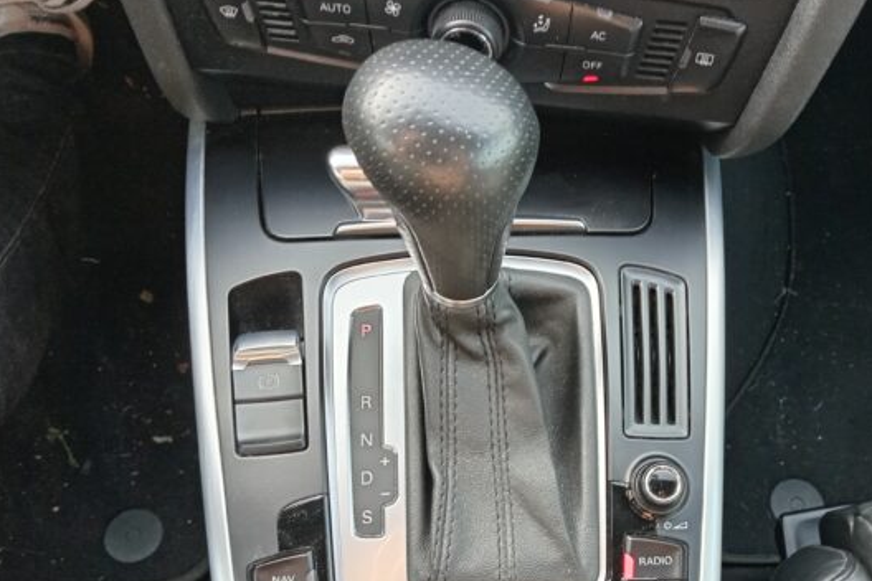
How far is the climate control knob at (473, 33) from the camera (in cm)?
37.4
